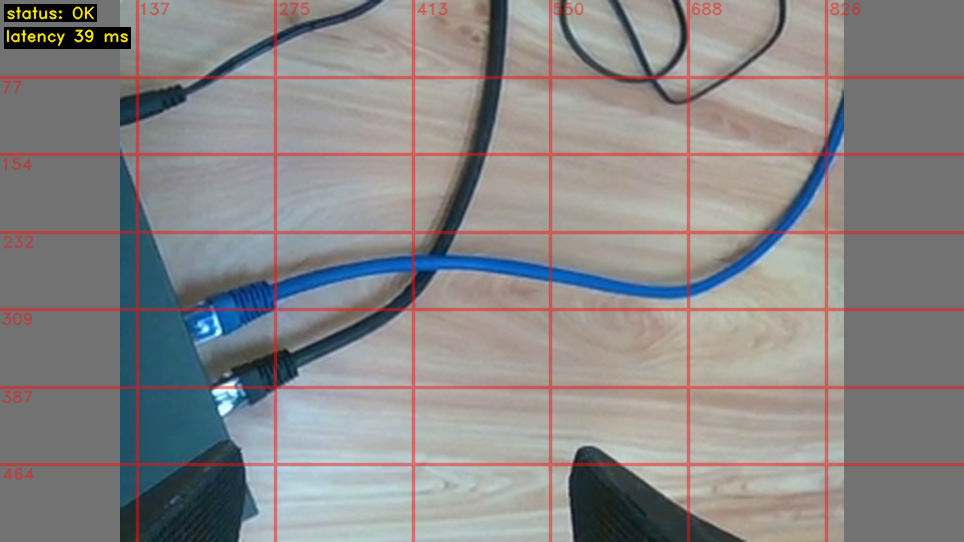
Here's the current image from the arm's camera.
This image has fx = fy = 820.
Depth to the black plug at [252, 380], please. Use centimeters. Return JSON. {"value_cm": 28.3}
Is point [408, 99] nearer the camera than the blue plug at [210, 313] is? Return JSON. {"value": false}
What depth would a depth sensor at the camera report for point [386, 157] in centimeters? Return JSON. {"value_cm": 31.5}
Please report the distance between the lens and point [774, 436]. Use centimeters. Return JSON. {"value_cm": 47.8}
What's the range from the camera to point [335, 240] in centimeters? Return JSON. {"value_cm": 31.0}
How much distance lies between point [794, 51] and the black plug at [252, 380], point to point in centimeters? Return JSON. {"value_cm": 31.4}
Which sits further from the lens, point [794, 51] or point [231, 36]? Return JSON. {"value": "point [794, 51]"}
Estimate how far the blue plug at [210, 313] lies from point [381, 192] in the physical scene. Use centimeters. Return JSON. {"value_cm": 8.3}
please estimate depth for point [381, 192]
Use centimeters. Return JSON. {"value_cm": 31.7}
